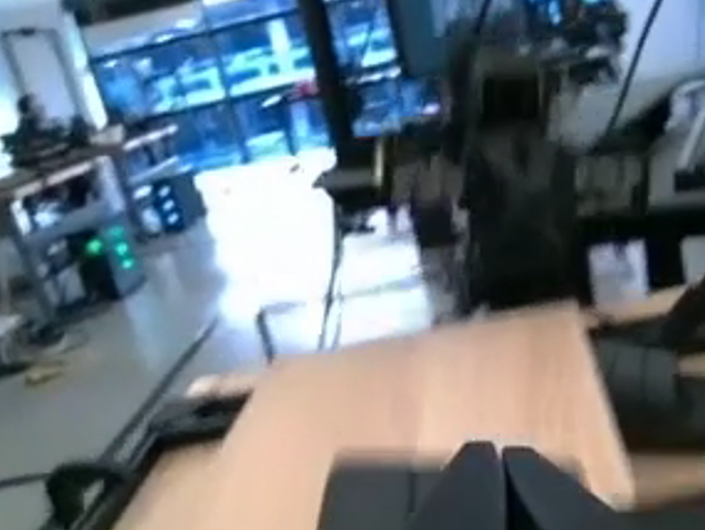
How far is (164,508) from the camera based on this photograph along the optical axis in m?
0.682

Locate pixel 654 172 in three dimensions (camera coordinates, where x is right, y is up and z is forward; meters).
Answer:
(0.441, 0.135, 1.147)

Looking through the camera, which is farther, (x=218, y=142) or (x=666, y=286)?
(x=218, y=142)

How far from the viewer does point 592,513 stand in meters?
0.078

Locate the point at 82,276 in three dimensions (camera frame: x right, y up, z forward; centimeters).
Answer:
(-159.3, -7.9, 494.9)

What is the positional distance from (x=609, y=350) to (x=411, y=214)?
0.201 metres

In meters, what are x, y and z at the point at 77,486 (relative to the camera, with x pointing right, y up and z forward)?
(-0.240, -0.196, 0.714)

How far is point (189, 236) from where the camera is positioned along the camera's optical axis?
5407 millimetres

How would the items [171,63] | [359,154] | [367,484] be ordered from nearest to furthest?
1. [367,484]
2. [359,154]
3. [171,63]

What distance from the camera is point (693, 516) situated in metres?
0.222

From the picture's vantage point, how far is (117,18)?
5238 mm

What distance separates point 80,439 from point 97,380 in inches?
23.27

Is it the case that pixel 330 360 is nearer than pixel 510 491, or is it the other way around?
pixel 510 491

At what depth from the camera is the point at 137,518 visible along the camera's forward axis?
0.675m

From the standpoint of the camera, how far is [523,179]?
0.531 meters

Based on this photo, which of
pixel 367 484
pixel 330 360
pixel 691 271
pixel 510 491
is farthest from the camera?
pixel 691 271

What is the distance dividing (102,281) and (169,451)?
4374 mm

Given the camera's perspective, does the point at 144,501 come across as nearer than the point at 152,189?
Yes

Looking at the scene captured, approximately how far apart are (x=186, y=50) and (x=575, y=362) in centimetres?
500.6

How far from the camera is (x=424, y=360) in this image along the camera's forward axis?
18.02 inches

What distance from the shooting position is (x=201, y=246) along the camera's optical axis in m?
5.395

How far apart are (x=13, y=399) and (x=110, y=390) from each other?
1.618 feet

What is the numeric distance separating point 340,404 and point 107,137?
5113mm
